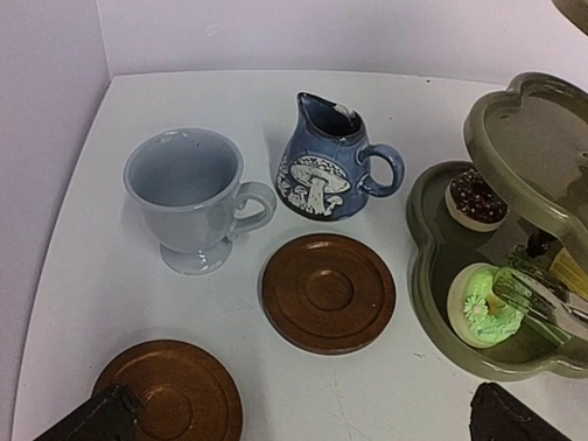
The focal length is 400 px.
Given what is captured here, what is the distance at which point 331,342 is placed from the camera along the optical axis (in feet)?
0.96

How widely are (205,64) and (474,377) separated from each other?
53.1 centimetres

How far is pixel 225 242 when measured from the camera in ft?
1.10

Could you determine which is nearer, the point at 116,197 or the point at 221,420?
the point at 221,420

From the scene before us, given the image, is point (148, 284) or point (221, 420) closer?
point (221, 420)

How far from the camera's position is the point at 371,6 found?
50.6cm

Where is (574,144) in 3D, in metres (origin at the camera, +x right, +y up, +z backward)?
(0.236, 0.063, -0.274)

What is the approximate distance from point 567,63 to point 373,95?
0.43 meters

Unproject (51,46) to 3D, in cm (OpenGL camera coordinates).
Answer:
(-25.3, 17.8, -33.4)

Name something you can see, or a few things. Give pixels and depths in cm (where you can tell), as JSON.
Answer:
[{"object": "pale footed mug", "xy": [188, 195]}, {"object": "tabletop", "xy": [84, 284], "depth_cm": 31.2}, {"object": "blue glazed pot", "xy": [323, 167], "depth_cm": 34.2}, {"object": "turned wooden coaster", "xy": [330, 293], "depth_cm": 32.1}]

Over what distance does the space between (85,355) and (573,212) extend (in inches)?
14.22

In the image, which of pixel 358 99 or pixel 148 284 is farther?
pixel 358 99

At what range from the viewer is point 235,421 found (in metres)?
0.25

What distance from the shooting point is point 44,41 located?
316 millimetres

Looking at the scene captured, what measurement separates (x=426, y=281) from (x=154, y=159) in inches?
9.64

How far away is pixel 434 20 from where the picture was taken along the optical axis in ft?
1.73

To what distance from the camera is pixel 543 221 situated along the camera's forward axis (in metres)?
0.21

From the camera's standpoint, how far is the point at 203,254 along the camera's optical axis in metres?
0.32
